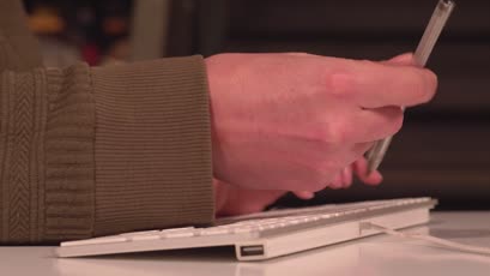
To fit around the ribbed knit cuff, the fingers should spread 3 inches.
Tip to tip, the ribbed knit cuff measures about 5 inches.
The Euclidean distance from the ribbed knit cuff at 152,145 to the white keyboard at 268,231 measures 6 inches.
